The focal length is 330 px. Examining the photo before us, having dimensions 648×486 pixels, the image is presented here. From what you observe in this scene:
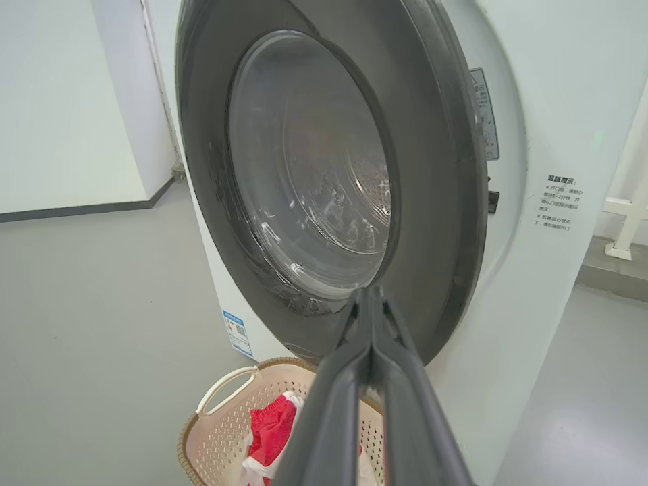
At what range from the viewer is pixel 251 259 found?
1.804ft

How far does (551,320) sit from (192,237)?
1.435 m

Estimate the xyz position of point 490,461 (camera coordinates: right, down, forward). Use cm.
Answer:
(23.9, 31.7, 43.0)

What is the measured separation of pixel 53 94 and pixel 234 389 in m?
1.734

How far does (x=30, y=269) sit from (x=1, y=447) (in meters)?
0.878

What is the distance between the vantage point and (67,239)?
5.106 feet

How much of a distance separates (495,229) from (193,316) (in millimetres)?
883

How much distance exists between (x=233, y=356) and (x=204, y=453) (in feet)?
1.081

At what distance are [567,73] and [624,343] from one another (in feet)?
2.863

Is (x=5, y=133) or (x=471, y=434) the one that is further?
(x=5, y=133)

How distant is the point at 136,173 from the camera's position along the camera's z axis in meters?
1.799

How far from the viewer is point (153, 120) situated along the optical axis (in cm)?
200.4

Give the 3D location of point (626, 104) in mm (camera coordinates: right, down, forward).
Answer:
(223, -104, 226)

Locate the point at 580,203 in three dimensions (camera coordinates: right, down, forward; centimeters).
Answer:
(22.0, -3.5, 26.5)

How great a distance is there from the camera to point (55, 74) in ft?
5.141

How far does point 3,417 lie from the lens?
0.698 meters

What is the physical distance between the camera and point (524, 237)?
30.2 cm

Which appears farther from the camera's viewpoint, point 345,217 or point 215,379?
point 215,379

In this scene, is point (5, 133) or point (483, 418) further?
point (5, 133)

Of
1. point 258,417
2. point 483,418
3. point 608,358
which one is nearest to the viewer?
point 483,418

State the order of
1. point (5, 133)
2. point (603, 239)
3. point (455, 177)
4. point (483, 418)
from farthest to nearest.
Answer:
point (5, 133) > point (603, 239) > point (483, 418) > point (455, 177)

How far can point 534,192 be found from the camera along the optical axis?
28.4 cm

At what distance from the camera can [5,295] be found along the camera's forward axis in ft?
3.784
